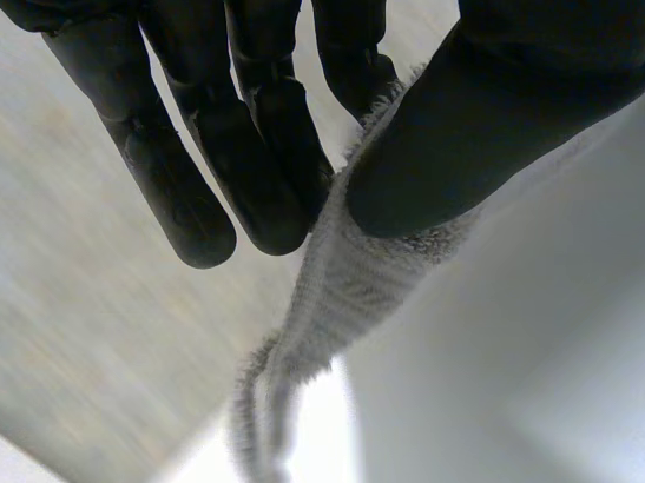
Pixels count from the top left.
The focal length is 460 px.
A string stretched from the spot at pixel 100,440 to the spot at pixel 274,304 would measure 29 cm.
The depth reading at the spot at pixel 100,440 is 60 cm.
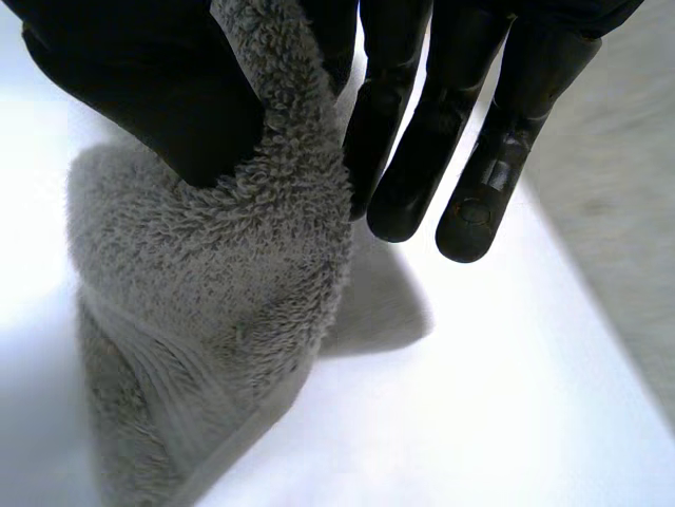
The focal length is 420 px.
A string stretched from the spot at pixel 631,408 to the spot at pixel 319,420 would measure 47 cm.
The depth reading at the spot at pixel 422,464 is 27 cm.
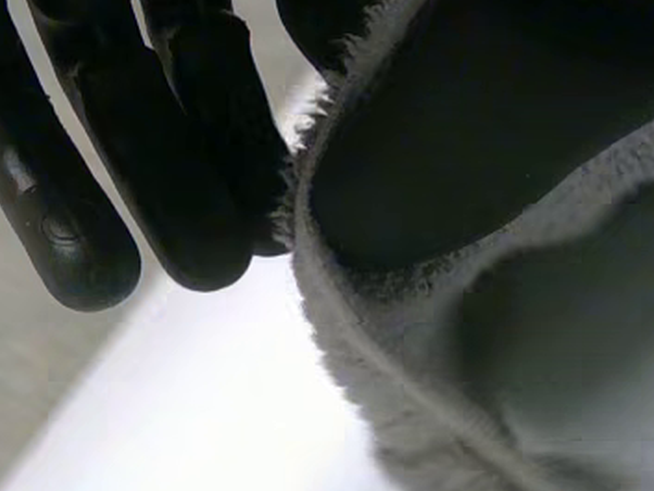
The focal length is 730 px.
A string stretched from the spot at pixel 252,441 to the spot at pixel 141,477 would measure 12 cm.
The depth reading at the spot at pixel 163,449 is 48 cm.
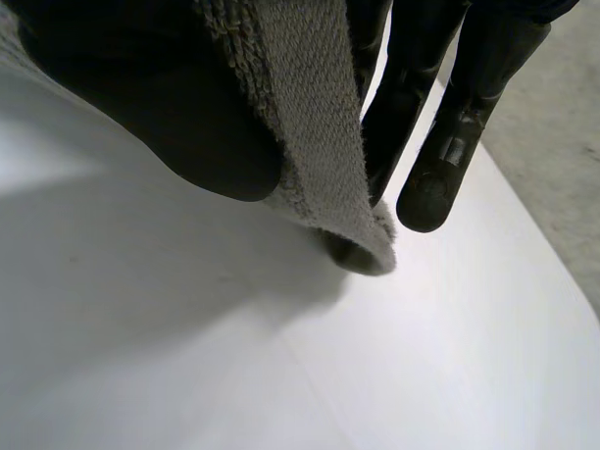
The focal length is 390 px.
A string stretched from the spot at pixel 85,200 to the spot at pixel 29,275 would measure 3 cm.
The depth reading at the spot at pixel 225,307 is 16 cm.
